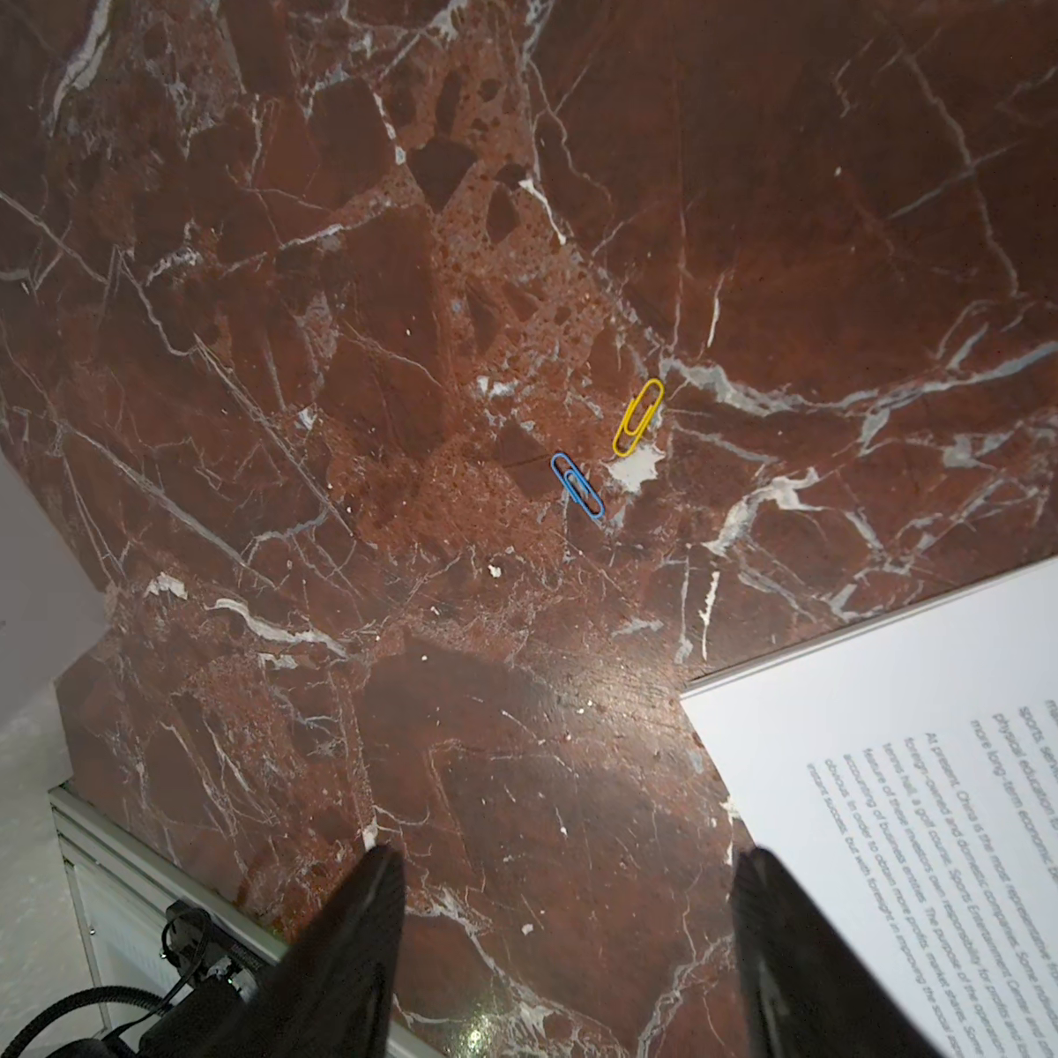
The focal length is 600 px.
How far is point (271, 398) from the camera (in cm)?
30.3
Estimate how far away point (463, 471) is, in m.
0.252
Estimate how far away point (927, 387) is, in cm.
16.6
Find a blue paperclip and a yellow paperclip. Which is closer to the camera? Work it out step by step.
Blue paperclip: pixel (562, 465), depth ≈ 22.9 cm
Yellow paperclip: pixel (651, 383), depth ≈ 20.5 cm
Depths: 20.5 < 22.9
Closer: yellow paperclip
